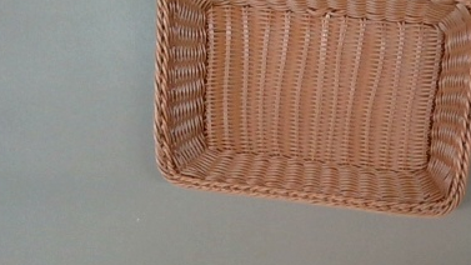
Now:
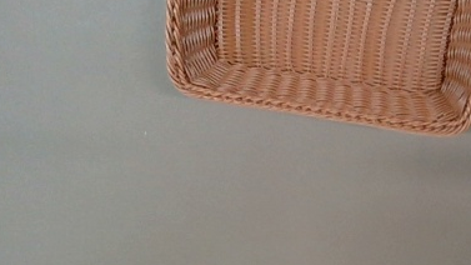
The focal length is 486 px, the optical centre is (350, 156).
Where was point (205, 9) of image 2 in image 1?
[193, 100]
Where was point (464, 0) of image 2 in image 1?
[444, 82]
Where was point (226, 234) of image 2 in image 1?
out of view
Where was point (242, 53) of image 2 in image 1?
[231, 140]
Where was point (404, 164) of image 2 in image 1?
[395, 244]
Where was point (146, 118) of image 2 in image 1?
[138, 206]
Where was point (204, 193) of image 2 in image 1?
out of view
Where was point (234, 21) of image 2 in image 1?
[221, 111]
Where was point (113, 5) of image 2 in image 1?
[105, 99]
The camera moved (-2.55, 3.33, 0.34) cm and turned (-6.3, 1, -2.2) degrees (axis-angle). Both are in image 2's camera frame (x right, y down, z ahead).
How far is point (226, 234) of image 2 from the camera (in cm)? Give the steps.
Same point in image 1: out of view, so can't triangulate
Estimated depth ≈ 64.3 cm
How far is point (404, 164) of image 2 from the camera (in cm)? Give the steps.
Same point in image 1: (395, 244)
Lens distortion: small
Without the rotation = (395, 244) rotated by (6.3, -1, 2.2) degrees = (384, 191)
Shift in y = 191 - 164 = 27 px
Pixels from centre = 191 - 156 = 35 px
Depth = (focal length * move down - pixels from centre * move ahead) / shift = (486 * 3.33 - 35 * 0.34) / 27 = (1618.38 - 11.9) / 27 = 1606.48 / 27 = 59.5 cm
